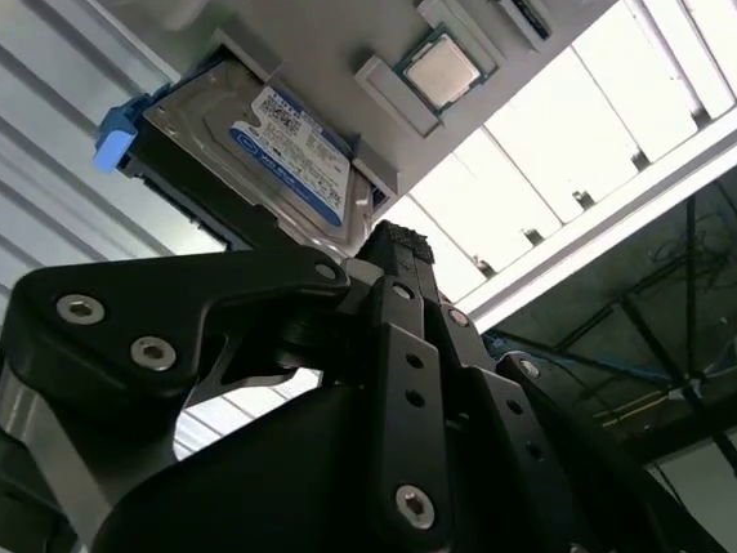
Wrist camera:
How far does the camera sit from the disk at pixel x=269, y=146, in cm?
21.6 centimeters.
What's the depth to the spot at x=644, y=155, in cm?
32.4 centimeters.
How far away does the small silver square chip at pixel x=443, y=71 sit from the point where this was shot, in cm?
28.2 centimeters.
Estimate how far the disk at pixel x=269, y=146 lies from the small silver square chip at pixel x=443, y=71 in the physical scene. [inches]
4.8 inches.
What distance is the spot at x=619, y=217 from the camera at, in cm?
34.5 centimeters.
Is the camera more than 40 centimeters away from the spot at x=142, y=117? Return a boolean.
False
